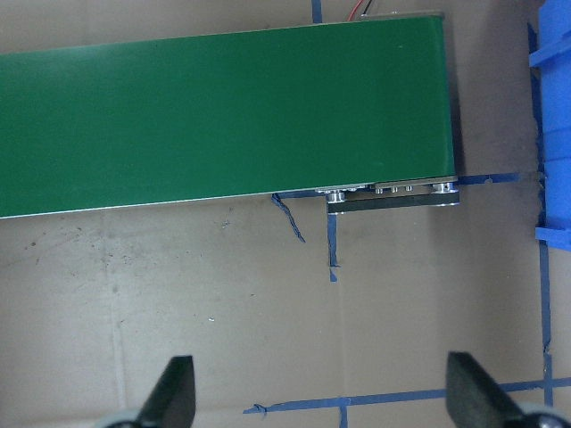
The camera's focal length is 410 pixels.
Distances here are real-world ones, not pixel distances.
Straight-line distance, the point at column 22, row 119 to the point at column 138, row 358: 28 cm.
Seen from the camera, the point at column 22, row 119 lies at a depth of 38 cm.
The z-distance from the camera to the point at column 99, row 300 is 46 cm.
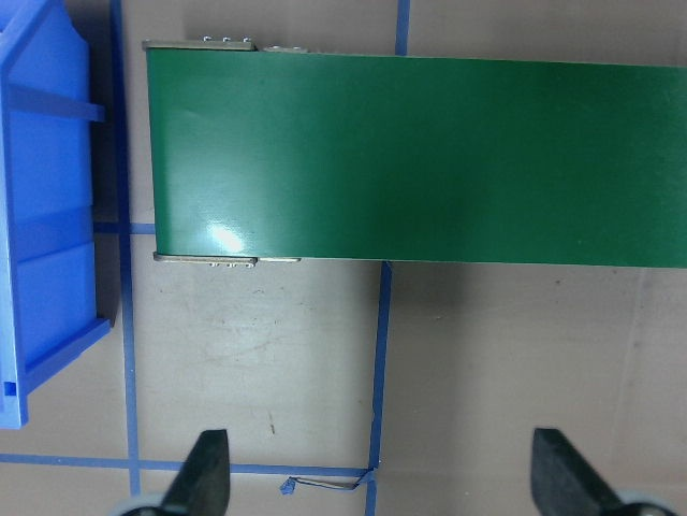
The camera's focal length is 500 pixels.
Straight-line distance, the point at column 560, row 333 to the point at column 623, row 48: 26 cm.
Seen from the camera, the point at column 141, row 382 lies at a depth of 48 cm.
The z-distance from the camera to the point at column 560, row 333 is 47 cm.
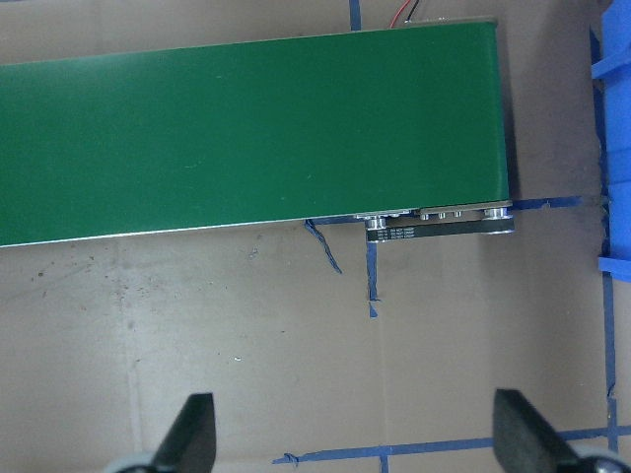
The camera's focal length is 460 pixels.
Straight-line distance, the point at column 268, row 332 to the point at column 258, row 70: 25 cm.
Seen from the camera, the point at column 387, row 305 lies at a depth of 46 cm.
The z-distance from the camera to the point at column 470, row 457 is 47 cm.
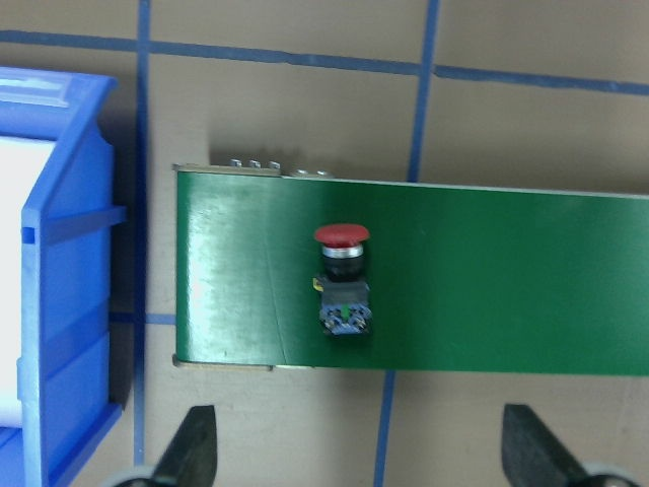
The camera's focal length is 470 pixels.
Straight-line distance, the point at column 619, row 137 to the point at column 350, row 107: 24 cm.
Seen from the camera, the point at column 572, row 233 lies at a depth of 36 cm.
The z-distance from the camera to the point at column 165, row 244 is 43 cm.
